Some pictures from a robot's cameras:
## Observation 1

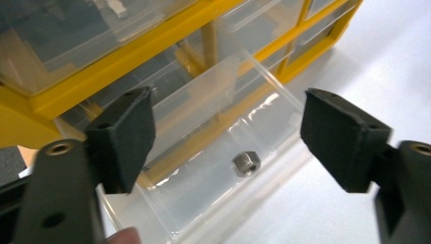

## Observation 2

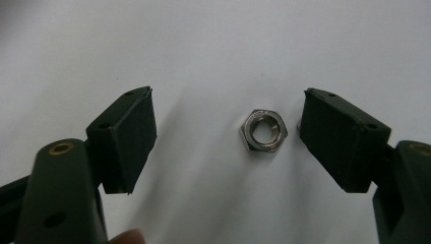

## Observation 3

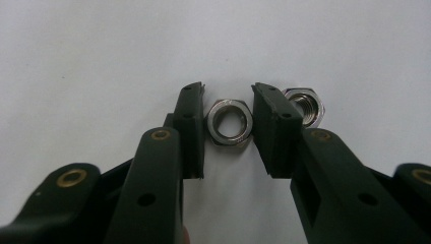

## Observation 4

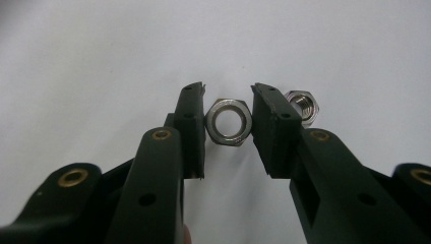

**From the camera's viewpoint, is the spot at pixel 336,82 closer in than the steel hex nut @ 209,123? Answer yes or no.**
no

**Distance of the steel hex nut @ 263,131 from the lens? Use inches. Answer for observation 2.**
4.7

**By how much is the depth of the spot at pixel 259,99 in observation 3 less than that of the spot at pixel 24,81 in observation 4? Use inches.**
1.4

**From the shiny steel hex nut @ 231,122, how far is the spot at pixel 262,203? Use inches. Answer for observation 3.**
1.7

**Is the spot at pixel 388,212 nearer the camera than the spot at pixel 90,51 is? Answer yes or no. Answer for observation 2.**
yes

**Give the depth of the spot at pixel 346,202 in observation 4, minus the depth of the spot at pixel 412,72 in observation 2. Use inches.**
-2.9

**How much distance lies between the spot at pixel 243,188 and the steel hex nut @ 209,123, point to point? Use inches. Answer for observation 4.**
2.2

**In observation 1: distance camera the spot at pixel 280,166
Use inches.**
12.1

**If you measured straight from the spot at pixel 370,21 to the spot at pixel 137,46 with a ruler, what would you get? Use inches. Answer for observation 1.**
18.4

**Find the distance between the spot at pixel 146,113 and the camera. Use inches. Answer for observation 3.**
4.2

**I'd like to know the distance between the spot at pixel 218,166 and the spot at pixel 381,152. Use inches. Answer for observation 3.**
3.3

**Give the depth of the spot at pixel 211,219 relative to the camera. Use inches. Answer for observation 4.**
4.9

